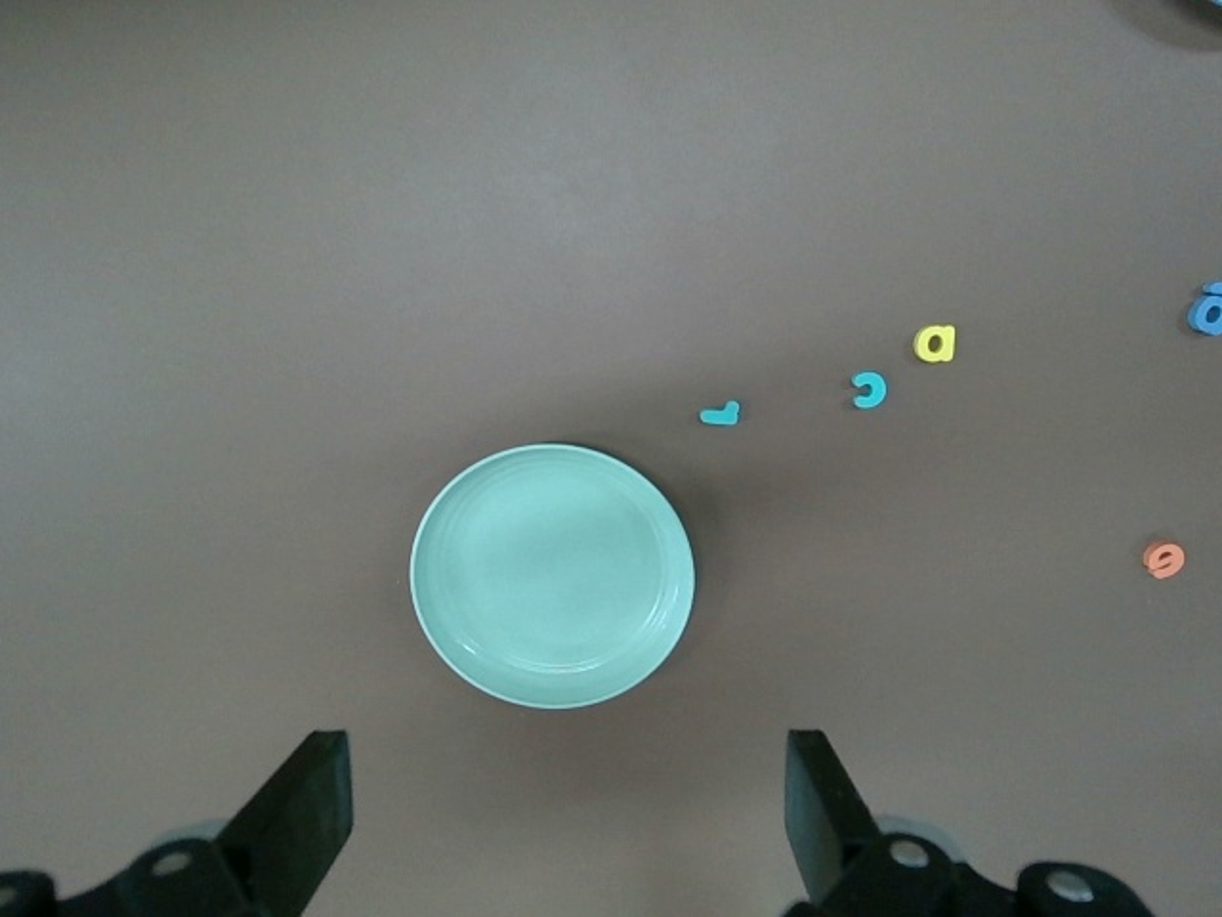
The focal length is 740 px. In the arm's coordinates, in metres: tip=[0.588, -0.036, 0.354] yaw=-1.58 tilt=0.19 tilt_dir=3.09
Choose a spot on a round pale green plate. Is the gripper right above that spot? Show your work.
Round pale green plate: at (554, 572)
Going straight down, the gripper lands at: (605, 414)
Offset right in the picture ≈ -0.039 m
Offset up in the picture ≈ -0.113 m
Picture right, in the arm's axes = (cos(yaw), sin(yaw)) = (cos(-1.58), sin(-1.58)) = (-0.009, -1.000)
Picture up, in the arm's axes = (-sin(yaw), cos(yaw)) = (1.000, -0.009)
Move = offset right × picture right + offset up × picture up = -0.039 × (-0.009, -1.000) + (-0.113) × (1.000, -0.009) = (-0.113, 0.040) m
Goal = tip + move = (0.588, -0.036) + (-0.113, 0.040) = (0.475, 0.004) m
Distance to move = √((-0.113)² + 0.040²) = 0.120 m
Lined up (within 0.02 m)? 0.120 ≥ 0.02, so no
